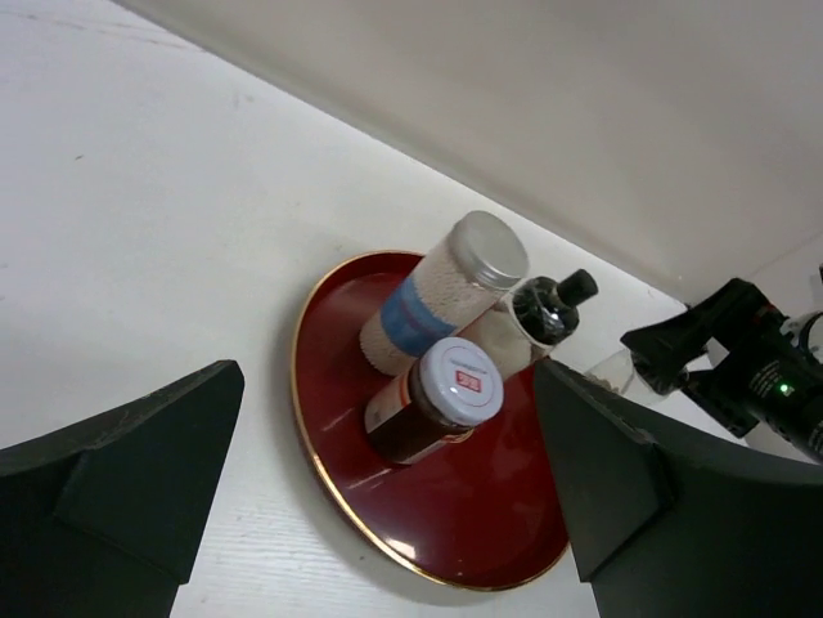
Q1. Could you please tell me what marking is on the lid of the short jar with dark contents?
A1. A small red mark

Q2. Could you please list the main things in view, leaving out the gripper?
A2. Red plate, jar, shaker-like container, dark-capped bottle

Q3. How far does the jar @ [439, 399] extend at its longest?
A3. About 11 cm.

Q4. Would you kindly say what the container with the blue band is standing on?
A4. A red plate with a gold rim

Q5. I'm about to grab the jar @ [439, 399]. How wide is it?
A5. About 6 cm.

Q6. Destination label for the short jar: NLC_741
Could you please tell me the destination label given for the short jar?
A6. NLC_741

